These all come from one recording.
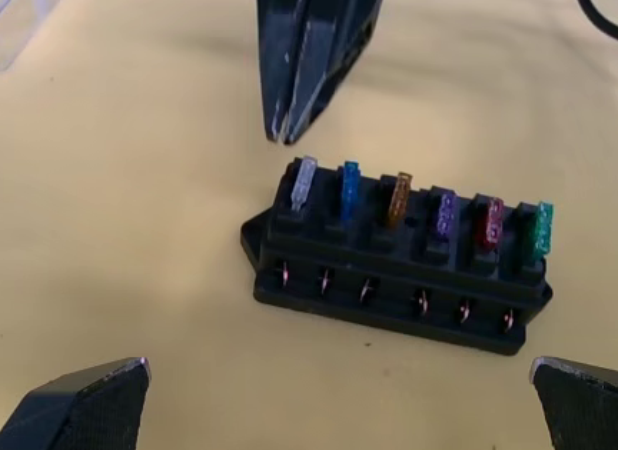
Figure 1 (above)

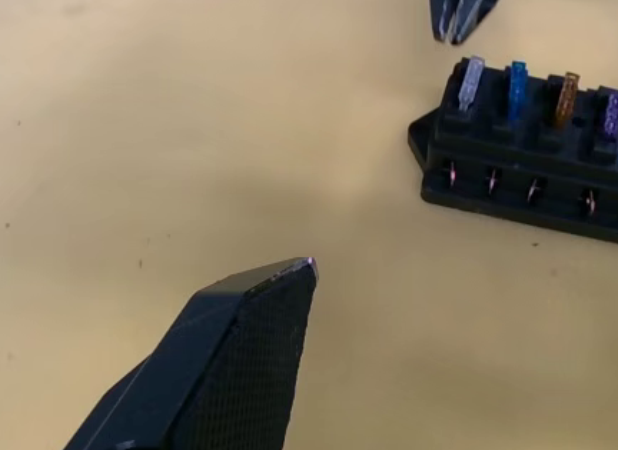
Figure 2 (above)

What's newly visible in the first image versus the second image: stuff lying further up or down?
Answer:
up
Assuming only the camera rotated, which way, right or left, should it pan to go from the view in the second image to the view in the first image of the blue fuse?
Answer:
right
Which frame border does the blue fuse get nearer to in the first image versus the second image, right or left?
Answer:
left
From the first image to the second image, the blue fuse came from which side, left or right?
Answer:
left
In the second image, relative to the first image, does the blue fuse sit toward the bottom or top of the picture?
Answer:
top
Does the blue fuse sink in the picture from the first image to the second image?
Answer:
no
